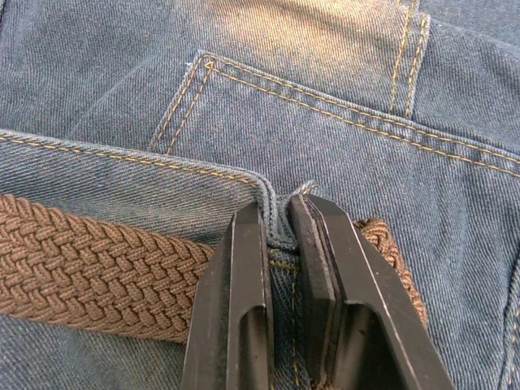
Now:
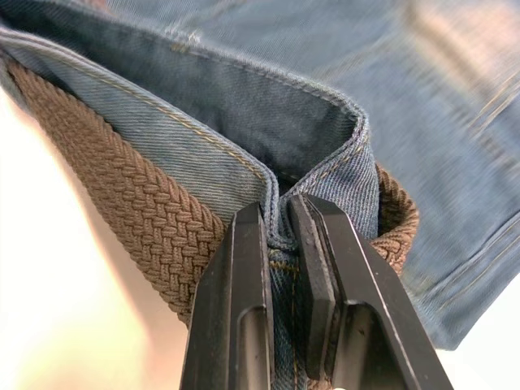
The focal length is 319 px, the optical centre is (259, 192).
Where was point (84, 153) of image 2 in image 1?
out of view
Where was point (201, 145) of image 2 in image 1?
moved
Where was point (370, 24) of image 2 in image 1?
[38, 177]
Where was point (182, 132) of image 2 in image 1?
moved
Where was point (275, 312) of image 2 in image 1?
on the gripper
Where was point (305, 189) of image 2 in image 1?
moved
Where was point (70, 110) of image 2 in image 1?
out of view
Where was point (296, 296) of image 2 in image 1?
on the gripper
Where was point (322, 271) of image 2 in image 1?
on the gripper
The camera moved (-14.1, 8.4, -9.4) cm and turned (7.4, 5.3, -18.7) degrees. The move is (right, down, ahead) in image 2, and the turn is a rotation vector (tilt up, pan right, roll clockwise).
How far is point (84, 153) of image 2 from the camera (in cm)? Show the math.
Match in image 1: out of view, so can't triangulate
Depth by eye ≈ 10.6 cm
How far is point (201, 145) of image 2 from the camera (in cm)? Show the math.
Match in image 1: it moved, so can't triangulate
Depth by eye ≈ 10.0 cm
